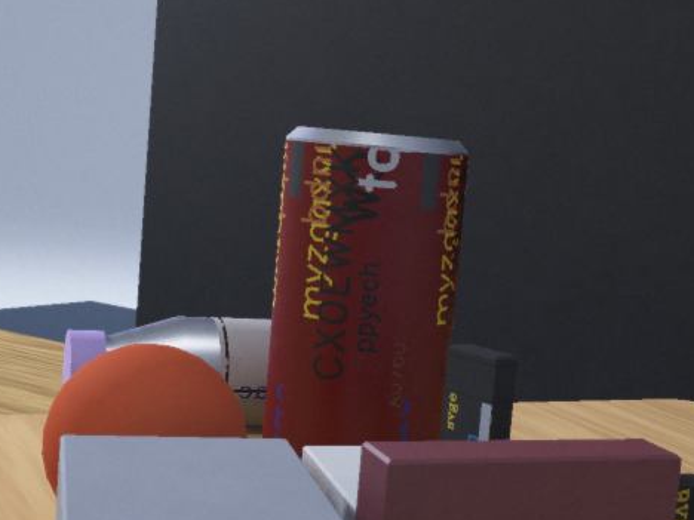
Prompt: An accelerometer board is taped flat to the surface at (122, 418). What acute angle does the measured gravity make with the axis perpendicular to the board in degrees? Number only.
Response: 63

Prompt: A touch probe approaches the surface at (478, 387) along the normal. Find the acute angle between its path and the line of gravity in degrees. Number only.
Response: 90

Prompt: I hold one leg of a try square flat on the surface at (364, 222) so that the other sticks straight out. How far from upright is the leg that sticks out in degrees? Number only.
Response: 90

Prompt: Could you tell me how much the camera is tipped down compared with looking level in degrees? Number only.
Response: 6

